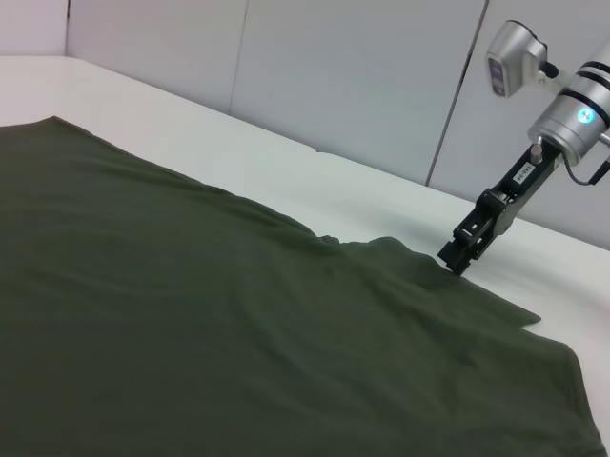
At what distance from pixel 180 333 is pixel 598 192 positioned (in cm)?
65.6

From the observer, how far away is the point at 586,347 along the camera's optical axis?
53.3 cm

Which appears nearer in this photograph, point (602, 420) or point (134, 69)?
point (602, 420)

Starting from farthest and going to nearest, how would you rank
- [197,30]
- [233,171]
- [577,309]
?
[197,30]
[233,171]
[577,309]

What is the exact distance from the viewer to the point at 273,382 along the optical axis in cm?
38.7

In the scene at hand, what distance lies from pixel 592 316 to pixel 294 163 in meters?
0.455

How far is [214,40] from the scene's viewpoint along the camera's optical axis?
103.4 cm

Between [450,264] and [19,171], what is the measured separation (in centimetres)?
45.9

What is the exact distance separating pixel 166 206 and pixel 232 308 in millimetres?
201

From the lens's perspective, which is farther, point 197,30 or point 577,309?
point 197,30

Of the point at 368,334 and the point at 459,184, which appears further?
the point at 459,184

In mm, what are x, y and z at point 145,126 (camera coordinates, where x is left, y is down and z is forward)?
(229, -160, 873)

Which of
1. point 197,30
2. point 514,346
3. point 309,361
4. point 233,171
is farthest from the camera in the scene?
point 197,30

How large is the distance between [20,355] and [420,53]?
0.717m

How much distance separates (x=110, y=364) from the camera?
37.1 centimetres

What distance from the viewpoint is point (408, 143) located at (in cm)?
92.4

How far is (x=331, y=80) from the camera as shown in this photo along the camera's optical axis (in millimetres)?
956

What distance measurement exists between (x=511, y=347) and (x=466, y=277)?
15.0 cm

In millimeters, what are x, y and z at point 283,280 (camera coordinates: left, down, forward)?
(13, 43, 519)

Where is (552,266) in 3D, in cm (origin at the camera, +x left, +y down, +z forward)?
(-30.8, 4.1, 71.1)

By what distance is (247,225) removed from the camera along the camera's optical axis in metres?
0.612

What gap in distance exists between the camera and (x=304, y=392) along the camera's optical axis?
38.5 centimetres

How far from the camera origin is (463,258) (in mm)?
599
